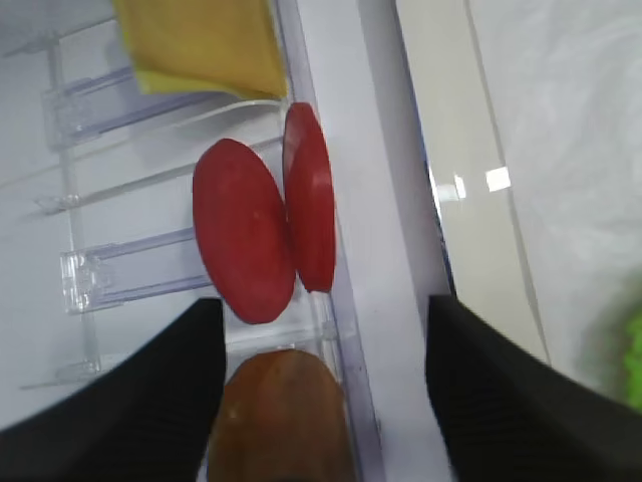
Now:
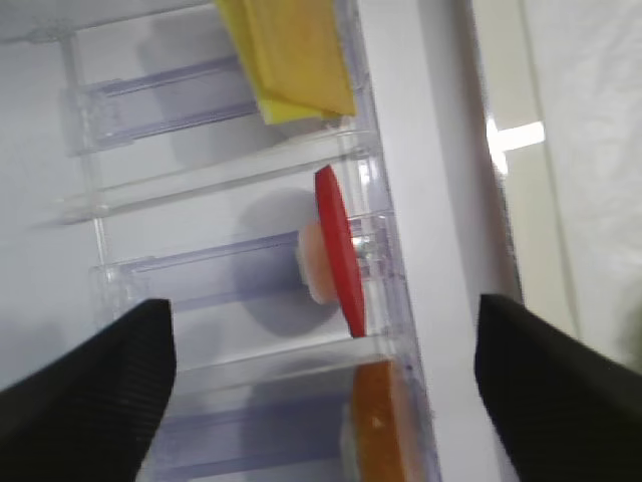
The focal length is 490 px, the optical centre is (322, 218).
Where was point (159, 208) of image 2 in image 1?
[120, 198]
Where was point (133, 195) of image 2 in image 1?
[99, 186]
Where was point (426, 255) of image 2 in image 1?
[367, 241]
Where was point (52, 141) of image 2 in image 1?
[37, 138]
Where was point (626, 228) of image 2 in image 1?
[592, 206]
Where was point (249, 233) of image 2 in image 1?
hidden
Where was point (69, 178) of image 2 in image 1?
[49, 172]
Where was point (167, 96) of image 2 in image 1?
[128, 91]
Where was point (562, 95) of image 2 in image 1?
[510, 57]
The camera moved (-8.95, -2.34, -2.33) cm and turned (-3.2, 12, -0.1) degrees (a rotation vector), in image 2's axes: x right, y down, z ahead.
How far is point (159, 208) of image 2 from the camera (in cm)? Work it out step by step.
In image 1: (120, 198)
Lens distortion: small
Corrected for the turn = (120, 198) rotated by (3.2, -12, 0.1) degrees = (-15, 166)
Shift in x = -15 − 159 = -174 px
Pixels from centre = -15 − 322 = -337 px
Depth = (focal length × move right − pixels from centre × move ahead) ÷ shift = (490 × (-8.95) − (-337) × (-2.33)) ÷ (-174) = (-4385.5 − 785.21) ÷ (-174) = -5170.71 ÷ (-174) = 29.7 cm
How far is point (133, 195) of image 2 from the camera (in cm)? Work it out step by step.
In image 1: (99, 186)
Lens distortion: small
Corrected for the turn = (99, 186) rotated by (3.2, -12, 0.1) degrees = (-42, 152)
Shift in x = -42 − 133 = -175 px
Pixels from centre = -42 − 322 = -364 px
Depth = (focal length × move right − pixels from centre × move ahead) ÷ shift = (490 × (-8.95) − (-364) × (-2.33)) ÷ (-175) = (-4385.5 − 848.12) ÷ (-175) = -5233.62 ÷ (-175) = 29.9 cm
